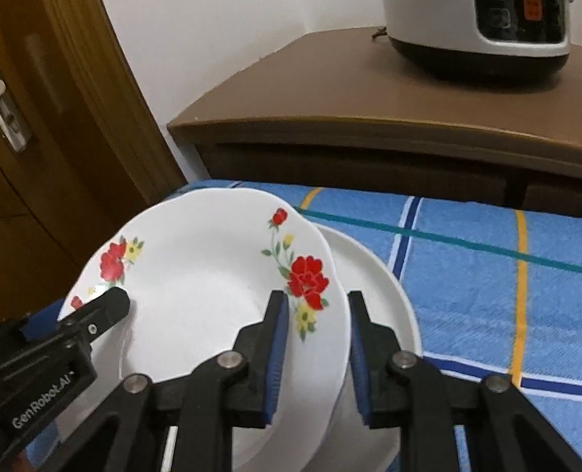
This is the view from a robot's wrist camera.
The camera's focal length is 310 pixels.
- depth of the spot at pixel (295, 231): 139 mm
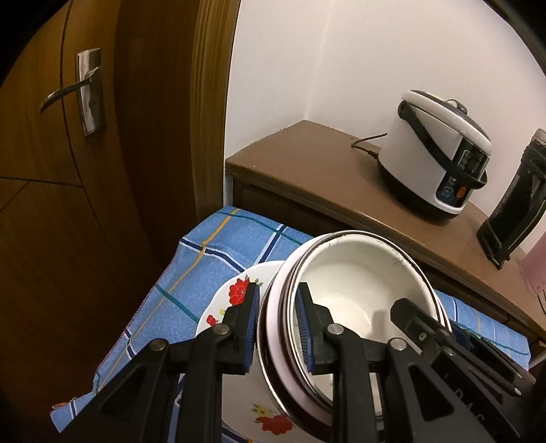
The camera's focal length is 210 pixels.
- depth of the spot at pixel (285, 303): 84 mm
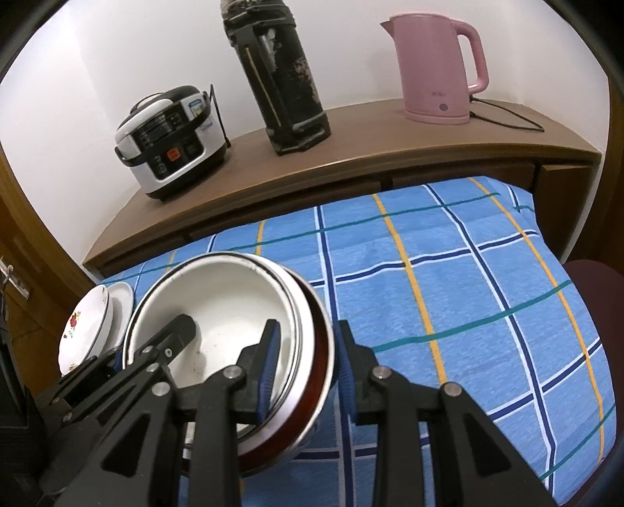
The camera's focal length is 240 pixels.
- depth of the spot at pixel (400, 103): 481 mm
